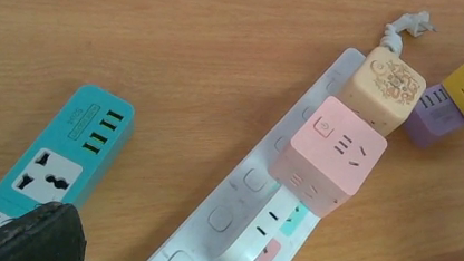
(1) If a sheet were pulled sideways across the picture so it covered the teal power strip before the pink cube @ <331, 155>, which side would it come from, right or left?
Solution: left
(2) Which side, left or right, should the arm veer to deliberately nudge the teal power strip?
Solution: left
(3) If every pixel's x is replaced by image width minus x, does the purple USB block @ <435, 117> then sit to the right or left of the pink cube @ <331, 155>?
Solution: left
